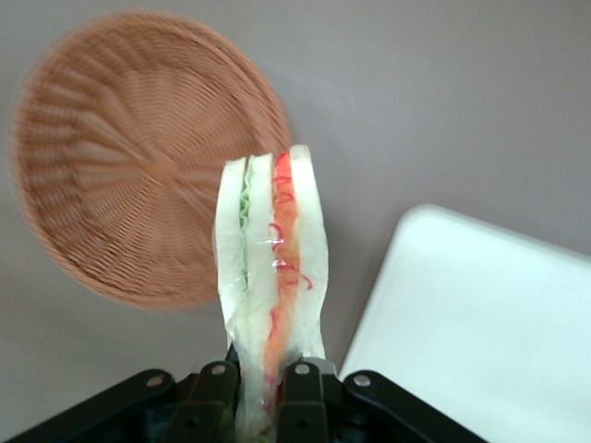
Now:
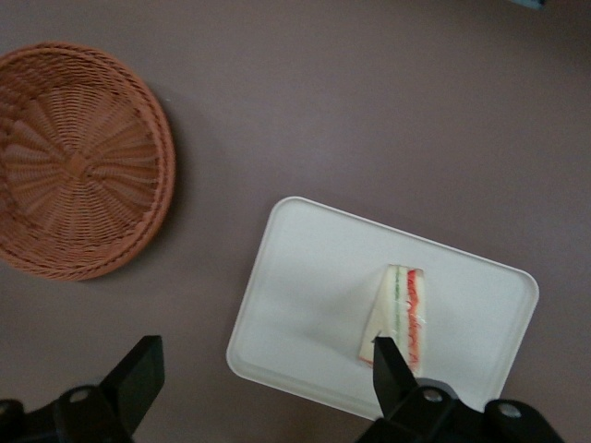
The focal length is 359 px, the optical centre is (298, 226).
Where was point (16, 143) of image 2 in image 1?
[86, 140]
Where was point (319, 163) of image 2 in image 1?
[458, 167]
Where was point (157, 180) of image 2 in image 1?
hidden
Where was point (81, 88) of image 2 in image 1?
[165, 71]
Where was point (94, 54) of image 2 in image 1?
[188, 29]
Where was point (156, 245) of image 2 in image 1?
hidden
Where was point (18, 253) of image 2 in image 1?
[98, 275]
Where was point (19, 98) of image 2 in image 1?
[90, 84]
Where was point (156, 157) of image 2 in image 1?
hidden
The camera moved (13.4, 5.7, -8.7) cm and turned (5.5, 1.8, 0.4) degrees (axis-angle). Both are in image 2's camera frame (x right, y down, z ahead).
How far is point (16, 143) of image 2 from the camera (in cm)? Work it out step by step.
In image 1: (86, 140)
Lens distortion: small
Without the rotation = (86, 140) rotated by (-5.5, -1.8, -0.4) degrees = (74, 176)
Shift in x = 74 − 16 = 58 px
Pixels from centre = 74 − 298 = -224 px
Depth = (focal length × move right − pixels from centre × move ahead) / shift = (359 × 13.4 − (-224) × (-8.7)) / 58 = (4810.6 − 1948.8) / 58 = 2861.8 / 58 = 49.3 cm
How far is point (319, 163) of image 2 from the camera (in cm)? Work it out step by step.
In image 1: (458, 167)
Lens distortion: small
Without the rotation = (458, 167) rotated by (-5.5, -1.8, -0.4) degrees = (443, 201)
Shift in x = 443 − 319 = 124 px
Pixels from centre = 443 − 298 = 145 px
Depth = (focal length × move right − pixels from centre × move ahead) / shift = (359 × 13.4 − 145 × (-8.7)) / 124 = (4810.6 − (-1261.5)) / 124 = 6072.1 / 124 = 49.0 cm
